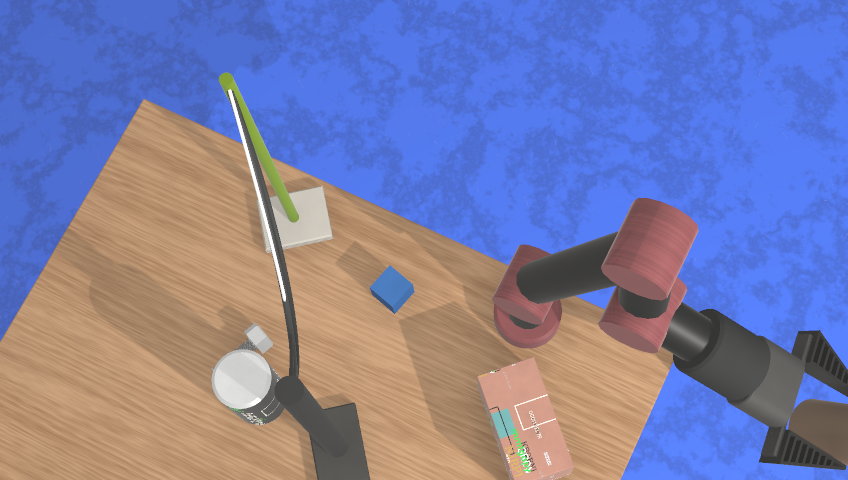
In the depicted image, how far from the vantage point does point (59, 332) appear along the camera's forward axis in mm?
1557

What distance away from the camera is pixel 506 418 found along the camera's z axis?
1.419 m

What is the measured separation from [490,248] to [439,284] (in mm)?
833

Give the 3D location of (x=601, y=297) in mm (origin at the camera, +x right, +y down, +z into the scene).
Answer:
(323, 104, 2336)

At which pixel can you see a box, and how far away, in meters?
[524, 422], 1.417 meters

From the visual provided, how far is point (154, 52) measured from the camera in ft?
8.294

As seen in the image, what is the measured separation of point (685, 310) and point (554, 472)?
0.294 metres

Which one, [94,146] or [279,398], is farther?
[94,146]

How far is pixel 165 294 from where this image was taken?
5.129ft

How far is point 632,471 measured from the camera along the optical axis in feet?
7.358

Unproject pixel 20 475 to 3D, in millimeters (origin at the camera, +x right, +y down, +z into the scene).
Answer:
(-473, 276, 1508)

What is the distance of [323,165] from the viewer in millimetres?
2440

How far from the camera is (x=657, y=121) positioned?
242.9cm

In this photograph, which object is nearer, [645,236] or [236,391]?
[645,236]

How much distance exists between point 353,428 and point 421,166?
1009mm

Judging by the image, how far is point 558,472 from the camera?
4.618 feet

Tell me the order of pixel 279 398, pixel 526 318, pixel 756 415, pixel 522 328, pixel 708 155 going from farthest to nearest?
pixel 708 155
pixel 522 328
pixel 526 318
pixel 756 415
pixel 279 398

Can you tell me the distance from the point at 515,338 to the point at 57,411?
55.0 centimetres
